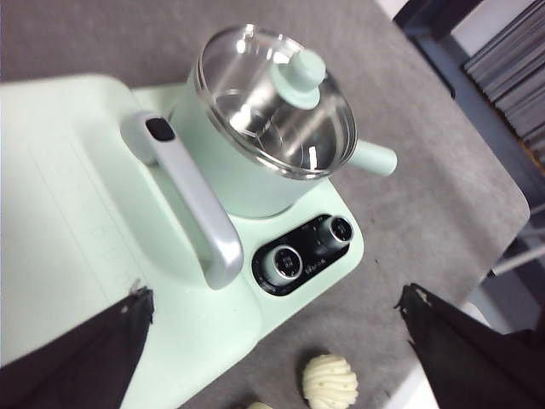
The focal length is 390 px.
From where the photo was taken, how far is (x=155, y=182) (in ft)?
0.970

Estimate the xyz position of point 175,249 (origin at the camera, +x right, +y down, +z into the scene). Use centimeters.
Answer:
(-7.5, 3.2, 28.0)

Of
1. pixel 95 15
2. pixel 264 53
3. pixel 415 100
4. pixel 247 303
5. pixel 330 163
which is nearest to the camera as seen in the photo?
pixel 247 303

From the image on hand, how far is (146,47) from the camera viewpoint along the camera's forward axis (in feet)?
1.571

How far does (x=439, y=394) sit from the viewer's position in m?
0.100

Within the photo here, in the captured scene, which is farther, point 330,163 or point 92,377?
point 330,163

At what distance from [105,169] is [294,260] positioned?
0.563 ft

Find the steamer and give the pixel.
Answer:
[256, 145]

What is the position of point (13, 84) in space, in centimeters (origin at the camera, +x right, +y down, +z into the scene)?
(-19.1, -8.7, 27.9)

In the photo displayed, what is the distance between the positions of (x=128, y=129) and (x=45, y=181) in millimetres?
67

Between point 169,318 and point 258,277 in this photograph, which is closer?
point 169,318

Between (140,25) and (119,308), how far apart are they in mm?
481

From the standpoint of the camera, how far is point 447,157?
74.1 cm

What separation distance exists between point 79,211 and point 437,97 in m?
0.786

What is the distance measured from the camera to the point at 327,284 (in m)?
0.381

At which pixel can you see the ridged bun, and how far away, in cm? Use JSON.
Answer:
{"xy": [331, 380], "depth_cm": 36.5}

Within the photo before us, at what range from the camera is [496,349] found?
0.268 ft

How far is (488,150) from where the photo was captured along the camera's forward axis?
33.48 inches

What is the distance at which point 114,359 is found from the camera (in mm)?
99
